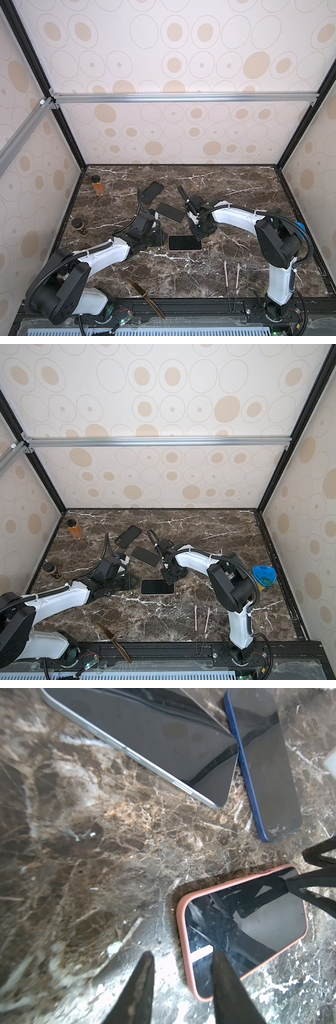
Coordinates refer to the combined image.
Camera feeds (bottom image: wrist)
Q: Forward distance along the approach axis, fingertips to the pink phone case at (182, 921)? Answer in a sentence.
A: To be level with the pink phone case at (182, 921), the gripper must still advance 4.0 centimeters.
Q: Estimate the gripper-frame move that brings the fingertips to the blue phone at (266, 775). Answer in a sentence.
A: Relative to the gripper's fingertips, the blue phone at (266, 775) is positioned 8.8 centimeters right, 7.0 centimeters up and 14.5 centimeters forward.
